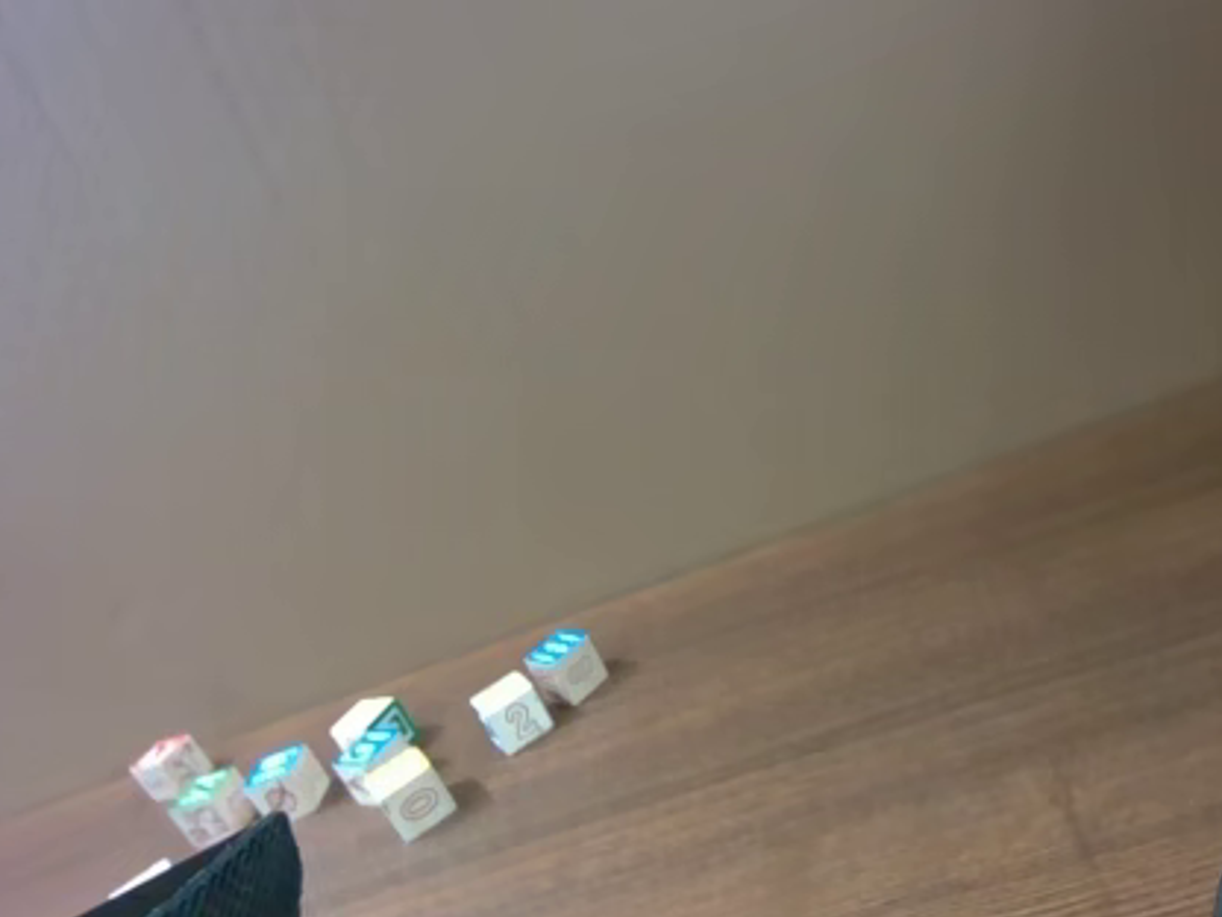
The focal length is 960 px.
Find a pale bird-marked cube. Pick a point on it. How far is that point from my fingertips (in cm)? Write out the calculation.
Where the fingertips would meet: at (755, 876), depth ~ 9.5 cm
Pale bird-marked cube: at (403, 783), depth ~ 47.5 cm
Ahead = object depth - fingertip depth = 47.5 - 9.5 = 38.0 cm
Right of the fingertips ~ -17.7 cm
Down from the fingertips ~ 9.4 cm
Distance = sqrt(ahead**2 + right**2 + down**2) = sqrt(38.0**2 + (-17.7)**2 + 9.4**2) = 43.0 cm
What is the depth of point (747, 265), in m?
0.57
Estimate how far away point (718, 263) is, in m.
0.57
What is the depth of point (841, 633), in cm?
50.7
